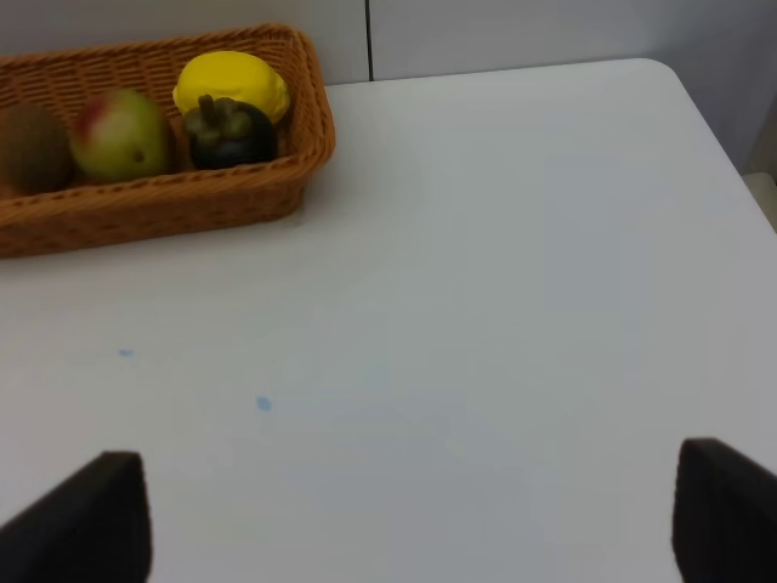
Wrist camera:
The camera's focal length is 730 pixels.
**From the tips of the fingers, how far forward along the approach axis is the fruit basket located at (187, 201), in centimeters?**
roughly 39.4cm

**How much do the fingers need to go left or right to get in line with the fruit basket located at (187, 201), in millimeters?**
141mm to the left

